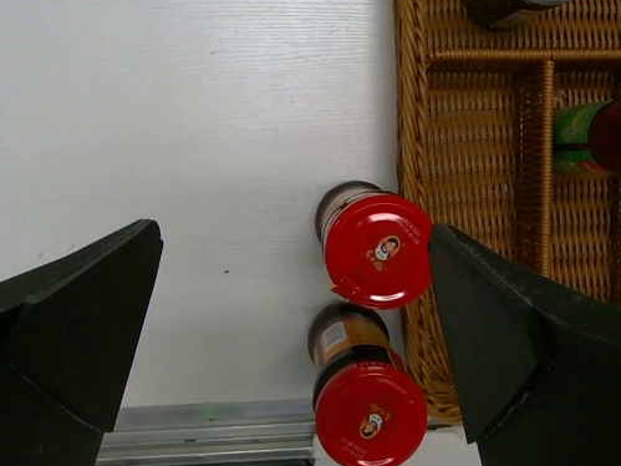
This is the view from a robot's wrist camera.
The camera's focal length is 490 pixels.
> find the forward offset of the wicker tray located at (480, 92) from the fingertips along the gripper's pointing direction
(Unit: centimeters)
Approximately 23.0 cm.
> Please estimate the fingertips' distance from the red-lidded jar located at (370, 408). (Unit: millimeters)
Approximately 180 mm.
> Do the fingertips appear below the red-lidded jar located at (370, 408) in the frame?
No.
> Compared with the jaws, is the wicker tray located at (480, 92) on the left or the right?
Right.
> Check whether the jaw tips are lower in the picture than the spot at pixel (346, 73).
Yes.
